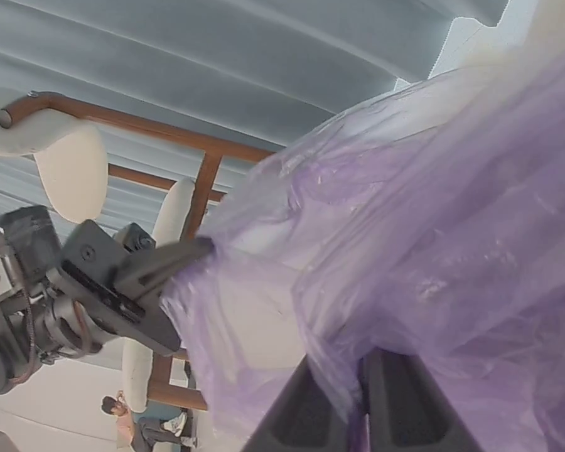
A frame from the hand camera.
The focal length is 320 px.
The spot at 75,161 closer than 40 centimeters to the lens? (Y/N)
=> N
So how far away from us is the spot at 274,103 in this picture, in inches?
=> 31.5
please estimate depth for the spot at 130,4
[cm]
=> 54.8
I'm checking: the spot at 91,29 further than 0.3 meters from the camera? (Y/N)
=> Y
